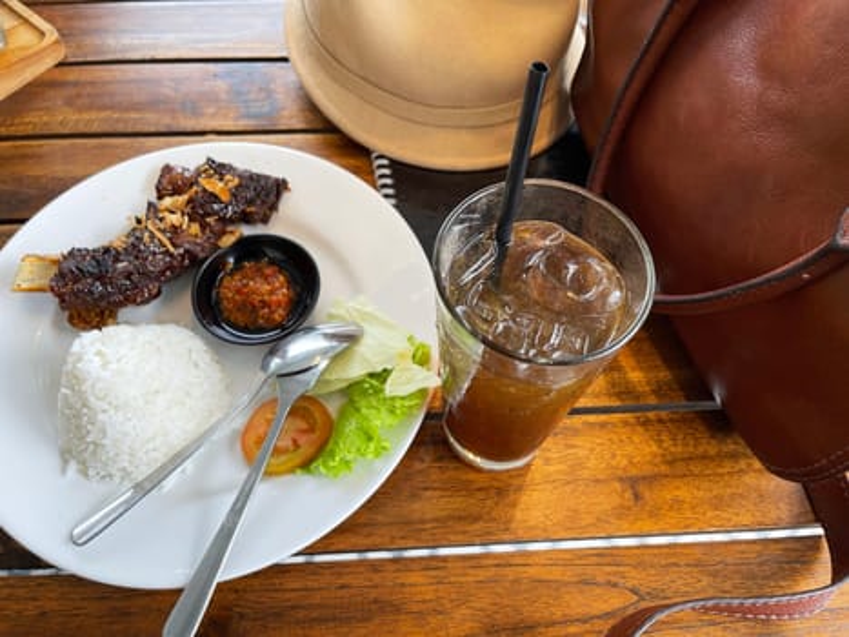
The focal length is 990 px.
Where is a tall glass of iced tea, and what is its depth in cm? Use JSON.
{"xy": [531, 315], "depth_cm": 48.0}
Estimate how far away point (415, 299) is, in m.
0.555
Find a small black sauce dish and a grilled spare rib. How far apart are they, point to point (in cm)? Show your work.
Small black sauce dish: pixel (255, 253), depth ≈ 58.7 cm
Grilled spare rib: pixel (164, 239), depth ≈ 56.9 cm
Gap in the image plane ≈ 5.0 cm
Depth gap = 58.7 - 56.9 = 1.8 cm
Straight-line distance = √(gap in the image plane² + depth gap²) = √(5.0² + 1.8²) = 5.3 cm
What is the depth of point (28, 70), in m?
0.660
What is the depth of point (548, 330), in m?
0.477
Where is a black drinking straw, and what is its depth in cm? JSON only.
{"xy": [520, 157], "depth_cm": 42.3}
